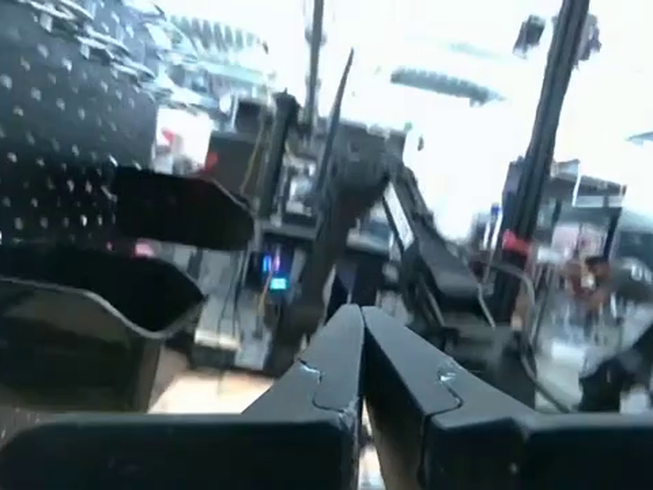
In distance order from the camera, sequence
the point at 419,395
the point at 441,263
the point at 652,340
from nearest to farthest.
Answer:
the point at 419,395 → the point at 441,263 → the point at 652,340

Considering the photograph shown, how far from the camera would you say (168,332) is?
18.4 cm

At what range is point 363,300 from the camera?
1.469 meters

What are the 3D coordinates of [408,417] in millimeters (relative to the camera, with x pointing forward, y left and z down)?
(66, -12, 26)

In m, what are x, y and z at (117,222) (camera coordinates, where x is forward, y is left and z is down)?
(0.351, 0.168, -0.018)

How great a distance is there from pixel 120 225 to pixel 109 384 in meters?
0.209

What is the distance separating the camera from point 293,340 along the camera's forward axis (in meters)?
0.780

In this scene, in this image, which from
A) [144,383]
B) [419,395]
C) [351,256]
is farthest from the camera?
[351,256]

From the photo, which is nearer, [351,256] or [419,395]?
[419,395]

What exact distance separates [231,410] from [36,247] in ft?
1.522

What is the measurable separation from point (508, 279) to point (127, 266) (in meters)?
0.694

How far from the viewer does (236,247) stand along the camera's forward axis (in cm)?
35.5

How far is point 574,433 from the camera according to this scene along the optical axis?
0.035 metres

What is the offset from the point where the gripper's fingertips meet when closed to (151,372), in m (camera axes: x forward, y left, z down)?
(0.068, 0.080, 0.032)

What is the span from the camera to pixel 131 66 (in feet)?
1.240

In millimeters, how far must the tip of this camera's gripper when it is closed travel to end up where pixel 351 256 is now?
1398

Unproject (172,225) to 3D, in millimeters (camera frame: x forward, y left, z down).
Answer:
(350, 124, -16)

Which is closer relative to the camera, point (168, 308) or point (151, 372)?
point (151, 372)

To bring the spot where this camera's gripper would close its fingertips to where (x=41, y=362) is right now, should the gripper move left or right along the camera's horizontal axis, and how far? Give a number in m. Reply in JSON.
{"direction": "left", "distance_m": 0.122}

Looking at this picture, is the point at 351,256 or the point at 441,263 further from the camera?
the point at 351,256

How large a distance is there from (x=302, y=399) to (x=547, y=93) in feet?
3.030

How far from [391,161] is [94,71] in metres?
0.402

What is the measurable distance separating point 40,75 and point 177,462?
0.306m

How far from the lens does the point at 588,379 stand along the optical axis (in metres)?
0.864

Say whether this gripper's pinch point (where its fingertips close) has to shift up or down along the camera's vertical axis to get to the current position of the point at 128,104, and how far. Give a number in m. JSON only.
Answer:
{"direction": "up", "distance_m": 0.144}

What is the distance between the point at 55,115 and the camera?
0.285 m

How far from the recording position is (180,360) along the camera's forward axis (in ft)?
0.728
